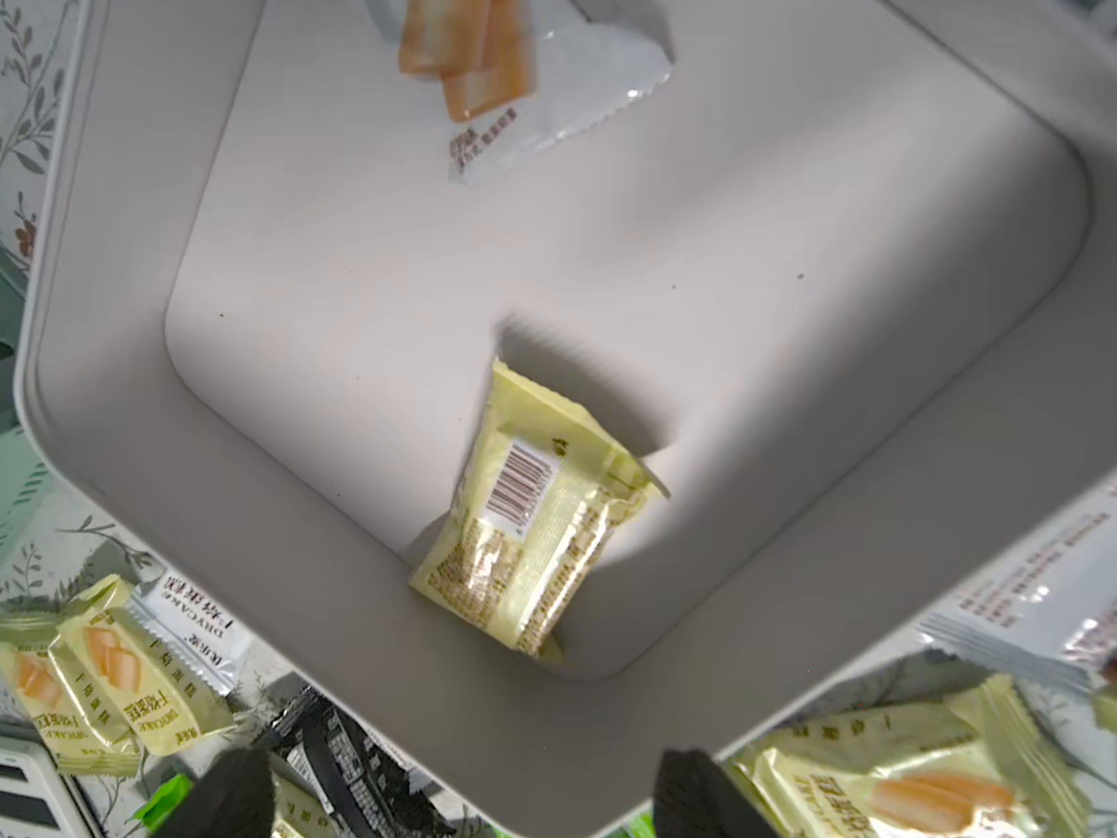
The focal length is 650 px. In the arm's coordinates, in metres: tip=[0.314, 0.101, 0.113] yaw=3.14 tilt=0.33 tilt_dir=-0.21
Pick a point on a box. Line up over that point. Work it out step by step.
Box: pixel (674, 249)
Spot straight below the gripper: (579, 495)
Gap right in the image ≈ 0.016 m
Gap up in the image ≈ 0.058 m
Image right, in the arm's axes = (cos(yaw), sin(yaw)) = (cos(3.14), sin(3.14)) = (-1.000, 0.002)
Image up, in the arm's axes = (-sin(yaw), cos(yaw)) = (-0.002, -1.000)
Move = gap right · image right + gap up · image up = 0.016 · (-1.000, 0.002) + 0.058 · (-0.002, -1.000) = (-0.016, -0.058) m
Target = tip + move = (0.314, 0.101) + (-0.016, -0.058) = (0.298, 0.043) m
Length of the move = √((-0.016)² + (-0.058)²) = 0.060 m
Lined up before the move (within 0.02 m)? 0.060 ≥ 0.02, so no
